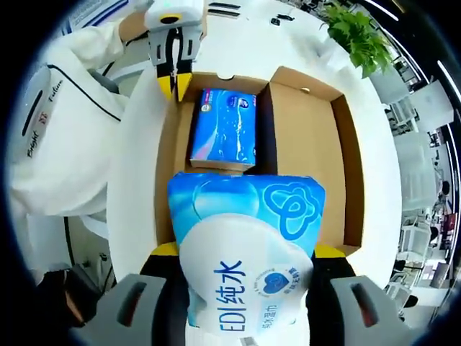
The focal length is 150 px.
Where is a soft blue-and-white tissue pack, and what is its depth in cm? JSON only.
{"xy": [247, 230], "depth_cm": 6.5}
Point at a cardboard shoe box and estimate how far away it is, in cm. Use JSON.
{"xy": [306, 136], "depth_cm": 22.2}
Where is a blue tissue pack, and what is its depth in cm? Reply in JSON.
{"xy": [225, 136], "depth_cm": 22.2}
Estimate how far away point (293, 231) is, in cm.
7.3
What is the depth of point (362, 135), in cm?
41.9
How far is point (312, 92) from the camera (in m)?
0.236
